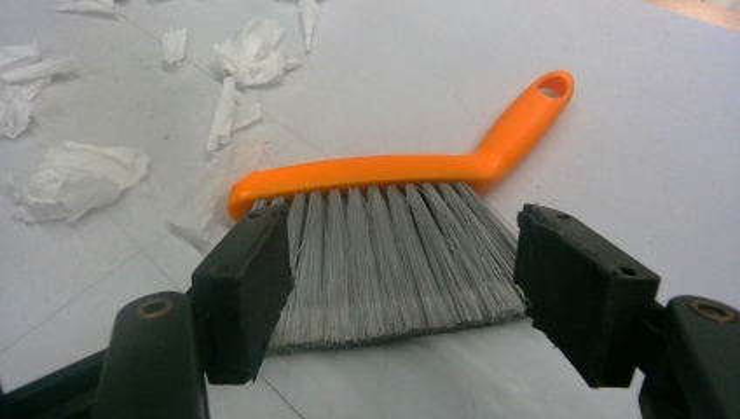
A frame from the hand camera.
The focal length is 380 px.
Prompt: Set the gripper width for the paper @ (81, 178): how wide is it (meters)?
Response: 0.052 m.

Prompt: Quick one: depth of the smooth orange brush handle (meters)?
Response: 0.173 m.

Prompt: In this picture, how far from the camera is the paper @ (81, 178) (meters)?
Response: 0.176 m.

